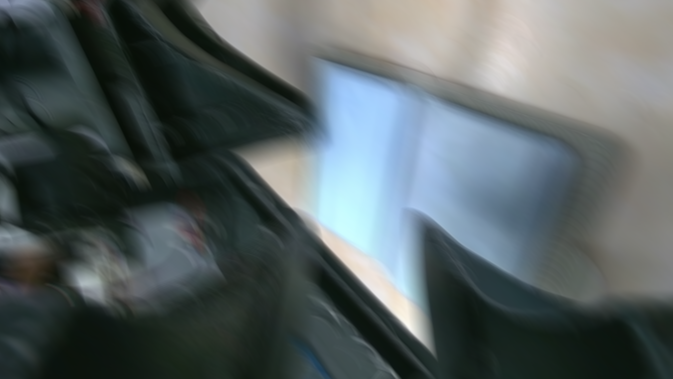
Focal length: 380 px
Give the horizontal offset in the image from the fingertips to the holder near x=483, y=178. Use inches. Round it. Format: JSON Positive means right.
{"right_in": 2}
